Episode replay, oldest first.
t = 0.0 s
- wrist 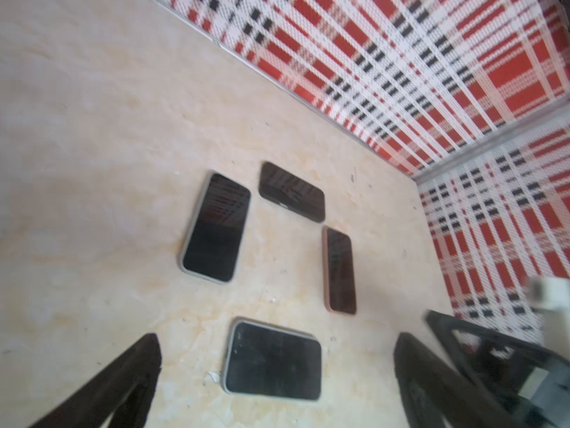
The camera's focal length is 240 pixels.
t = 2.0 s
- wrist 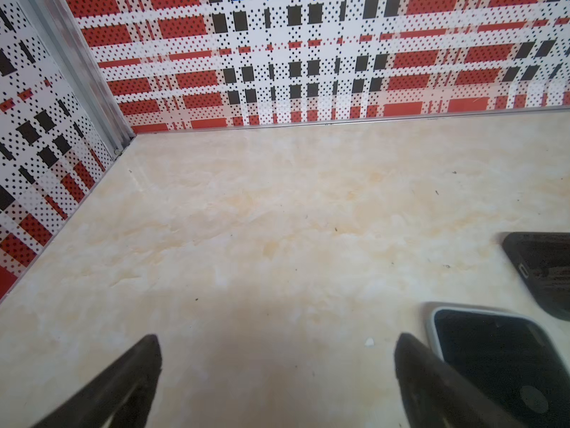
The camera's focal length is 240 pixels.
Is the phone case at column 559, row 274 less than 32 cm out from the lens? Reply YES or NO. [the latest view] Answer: YES
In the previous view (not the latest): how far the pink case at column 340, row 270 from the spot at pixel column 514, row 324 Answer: Approximately 55.1 cm.
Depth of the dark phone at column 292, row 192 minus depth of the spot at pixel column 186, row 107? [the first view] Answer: The dark phone at column 292, row 192 is 6.4 cm farther back.
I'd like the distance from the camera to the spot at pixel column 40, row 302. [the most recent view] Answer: The spot at pixel column 40, row 302 sits about 21.2 cm away.
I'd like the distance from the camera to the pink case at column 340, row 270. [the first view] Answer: Depth: 45.0 cm.
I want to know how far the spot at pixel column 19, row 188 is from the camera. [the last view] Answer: Looks like 28.7 cm.
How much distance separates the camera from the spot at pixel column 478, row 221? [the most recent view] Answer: Looks like 25.0 cm.
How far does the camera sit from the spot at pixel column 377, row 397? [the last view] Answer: 15.8 cm.
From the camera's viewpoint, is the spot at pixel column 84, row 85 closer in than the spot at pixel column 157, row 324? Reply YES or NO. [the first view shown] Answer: NO
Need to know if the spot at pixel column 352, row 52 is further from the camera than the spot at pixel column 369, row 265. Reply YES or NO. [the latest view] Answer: YES
